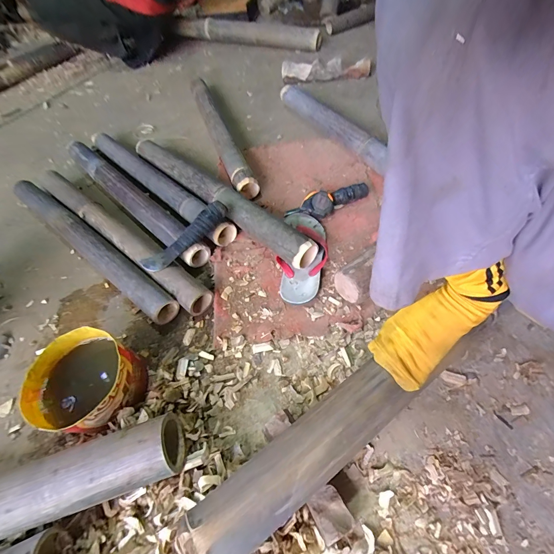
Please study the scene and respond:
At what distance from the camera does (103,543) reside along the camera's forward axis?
40.9cm

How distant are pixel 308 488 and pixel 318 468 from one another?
25mm

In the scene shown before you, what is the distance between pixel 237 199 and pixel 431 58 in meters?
0.545

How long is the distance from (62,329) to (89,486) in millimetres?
347

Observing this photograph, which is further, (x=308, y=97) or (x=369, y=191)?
(x=308, y=97)

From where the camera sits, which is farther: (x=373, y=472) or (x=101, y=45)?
(x=101, y=45)

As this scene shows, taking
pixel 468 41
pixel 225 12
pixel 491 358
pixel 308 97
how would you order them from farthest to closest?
1. pixel 225 12
2. pixel 308 97
3. pixel 491 358
4. pixel 468 41

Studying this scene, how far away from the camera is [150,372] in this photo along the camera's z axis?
21.65 inches

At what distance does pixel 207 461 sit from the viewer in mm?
441

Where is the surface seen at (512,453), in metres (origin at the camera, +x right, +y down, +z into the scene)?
(0.333, 0.249, 0.434)

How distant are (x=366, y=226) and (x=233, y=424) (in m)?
0.466

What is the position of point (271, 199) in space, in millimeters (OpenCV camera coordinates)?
(-12, -187, 738)

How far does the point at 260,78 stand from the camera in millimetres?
1058

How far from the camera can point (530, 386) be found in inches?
18.50

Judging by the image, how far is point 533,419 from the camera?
1.475ft

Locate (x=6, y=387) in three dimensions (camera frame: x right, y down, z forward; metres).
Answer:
(-0.495, 0.202, 0.562)

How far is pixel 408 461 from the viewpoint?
440mm

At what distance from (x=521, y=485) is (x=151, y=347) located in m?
0.608

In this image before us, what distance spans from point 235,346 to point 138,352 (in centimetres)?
18.7

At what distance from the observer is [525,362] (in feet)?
1.604

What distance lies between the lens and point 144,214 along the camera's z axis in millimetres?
696

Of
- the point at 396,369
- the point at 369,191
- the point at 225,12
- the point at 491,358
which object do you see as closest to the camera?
the point at 396,369

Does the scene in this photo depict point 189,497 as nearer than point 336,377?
Yes
